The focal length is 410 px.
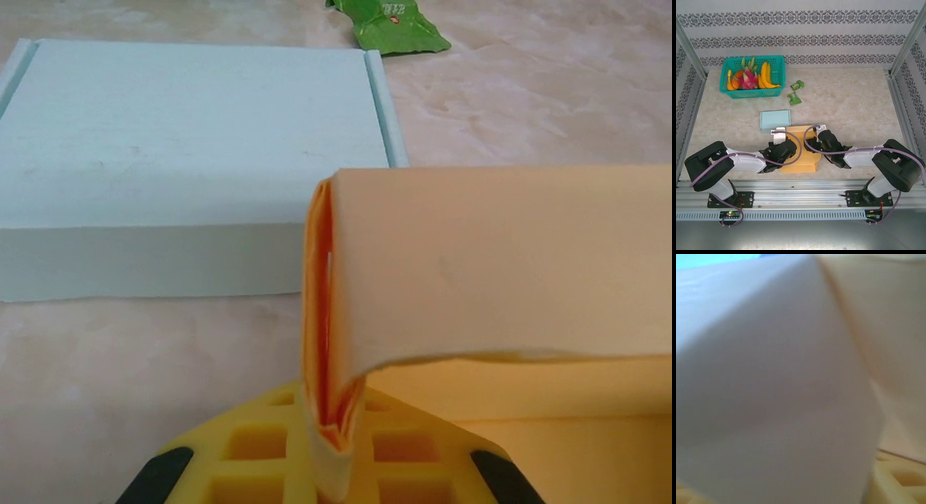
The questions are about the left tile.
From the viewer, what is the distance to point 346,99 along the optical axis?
0.554ft

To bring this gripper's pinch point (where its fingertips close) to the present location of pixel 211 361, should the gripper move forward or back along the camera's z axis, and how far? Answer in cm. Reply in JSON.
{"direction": "forward", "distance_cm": 5.4}

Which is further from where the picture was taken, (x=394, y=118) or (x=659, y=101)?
(x=659, y=101)

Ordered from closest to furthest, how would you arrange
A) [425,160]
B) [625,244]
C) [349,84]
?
1. [625,244]
2. [349,84]
3. [425,160]

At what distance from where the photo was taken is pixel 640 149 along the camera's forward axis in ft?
0.778

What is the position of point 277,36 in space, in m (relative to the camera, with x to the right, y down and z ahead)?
(-0.034, -0.141, 0.264)

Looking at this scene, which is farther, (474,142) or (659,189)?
(474,142)

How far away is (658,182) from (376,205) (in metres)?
0.045

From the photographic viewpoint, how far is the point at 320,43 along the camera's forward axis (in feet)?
0.868

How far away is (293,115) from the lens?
160 millimetres

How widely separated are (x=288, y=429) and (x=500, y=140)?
0.210 m

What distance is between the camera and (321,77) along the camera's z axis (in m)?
0.175

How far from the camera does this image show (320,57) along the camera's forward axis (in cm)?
18.4

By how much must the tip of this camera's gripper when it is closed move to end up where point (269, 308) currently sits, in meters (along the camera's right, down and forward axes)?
(-0.024, -0.014, 0.067)

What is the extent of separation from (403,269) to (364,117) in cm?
12.4

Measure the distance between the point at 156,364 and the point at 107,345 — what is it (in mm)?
19

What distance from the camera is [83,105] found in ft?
0.502

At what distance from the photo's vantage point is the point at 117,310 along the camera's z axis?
15.4cm

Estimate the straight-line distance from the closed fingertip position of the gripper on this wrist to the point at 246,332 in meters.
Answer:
0.069

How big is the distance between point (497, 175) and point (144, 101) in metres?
0.142

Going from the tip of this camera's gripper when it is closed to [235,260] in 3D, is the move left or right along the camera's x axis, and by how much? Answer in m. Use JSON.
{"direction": "left", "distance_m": 0.033}

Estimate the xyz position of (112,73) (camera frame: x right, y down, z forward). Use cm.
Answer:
(-8.7, -7.3, 16.4)

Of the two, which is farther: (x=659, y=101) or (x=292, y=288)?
(x=659, y=101)

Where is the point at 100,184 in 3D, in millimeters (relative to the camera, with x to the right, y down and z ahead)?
(-75, -23, 134)

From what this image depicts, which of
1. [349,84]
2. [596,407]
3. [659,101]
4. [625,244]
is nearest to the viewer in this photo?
[625,244]

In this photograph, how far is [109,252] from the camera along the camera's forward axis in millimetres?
135

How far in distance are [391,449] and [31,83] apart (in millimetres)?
182
